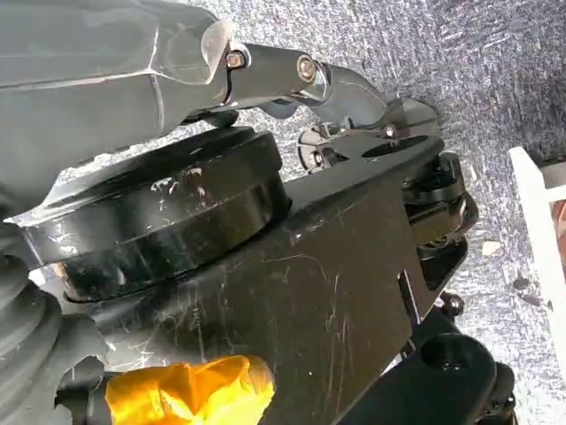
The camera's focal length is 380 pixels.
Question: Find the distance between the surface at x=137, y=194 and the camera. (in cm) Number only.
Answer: 11.4

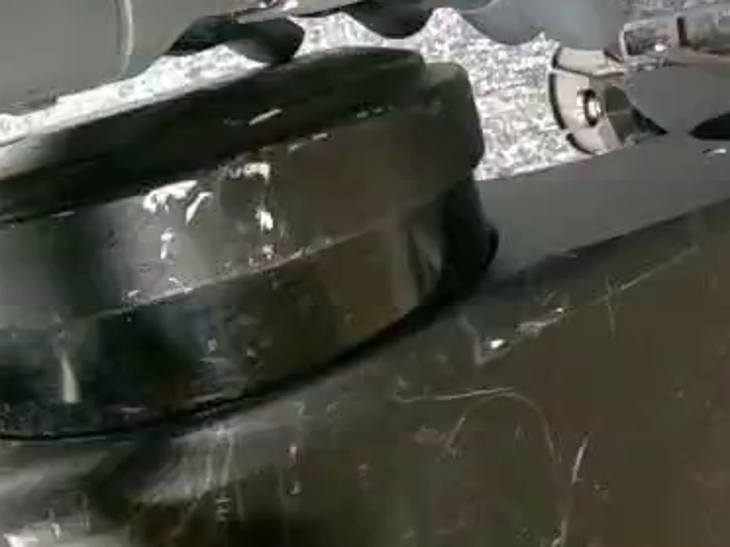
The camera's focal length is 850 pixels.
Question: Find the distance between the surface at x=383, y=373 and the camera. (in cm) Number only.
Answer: 11.6

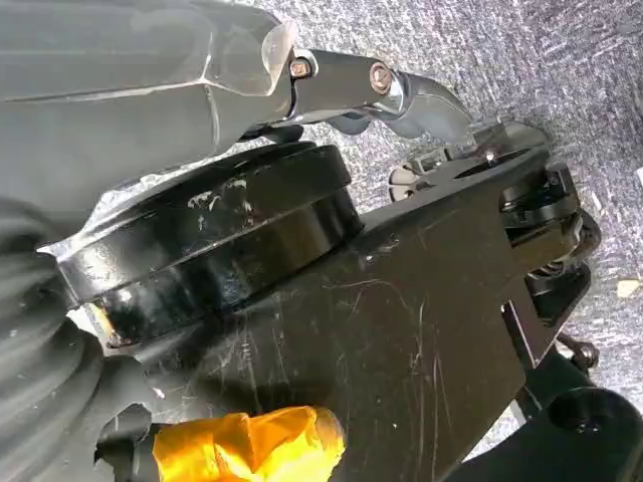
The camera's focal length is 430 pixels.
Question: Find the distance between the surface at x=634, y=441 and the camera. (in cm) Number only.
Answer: 18.7

